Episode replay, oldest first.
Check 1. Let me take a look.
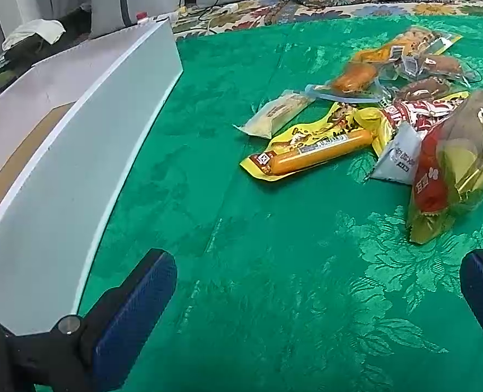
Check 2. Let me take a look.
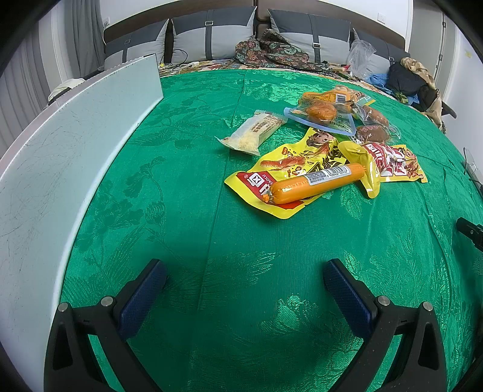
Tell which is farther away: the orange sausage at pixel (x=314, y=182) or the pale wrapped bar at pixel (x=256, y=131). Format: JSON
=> {"estimate": "pale wrapped bar"}
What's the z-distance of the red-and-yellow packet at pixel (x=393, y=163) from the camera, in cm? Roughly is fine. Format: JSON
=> {"estimate_cm": 15}
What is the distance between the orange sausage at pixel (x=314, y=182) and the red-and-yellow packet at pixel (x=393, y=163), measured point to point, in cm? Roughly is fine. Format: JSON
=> {"estimate_cm": 12}
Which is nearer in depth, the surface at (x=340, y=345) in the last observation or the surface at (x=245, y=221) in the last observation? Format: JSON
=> {"estimate": "surface at (x=340, y=345) in the last observation"}
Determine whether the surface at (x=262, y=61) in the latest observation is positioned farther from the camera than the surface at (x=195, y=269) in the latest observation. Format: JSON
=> {"estimate": true}
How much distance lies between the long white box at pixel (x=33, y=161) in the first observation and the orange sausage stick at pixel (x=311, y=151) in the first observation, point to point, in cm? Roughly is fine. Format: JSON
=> {"estimate_cm": 22}
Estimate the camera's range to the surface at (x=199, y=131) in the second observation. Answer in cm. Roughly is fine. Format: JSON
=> {"estimate_cm": 21}
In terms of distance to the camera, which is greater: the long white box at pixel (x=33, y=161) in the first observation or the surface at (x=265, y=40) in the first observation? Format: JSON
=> {"estimate": "surface at (x=265, y=40) in the first observation"}
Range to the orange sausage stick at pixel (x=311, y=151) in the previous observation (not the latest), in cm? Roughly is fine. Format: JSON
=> {"estimate_cm": 27}
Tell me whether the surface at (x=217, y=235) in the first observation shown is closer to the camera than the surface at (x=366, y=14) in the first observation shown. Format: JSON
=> {"estimate": true}
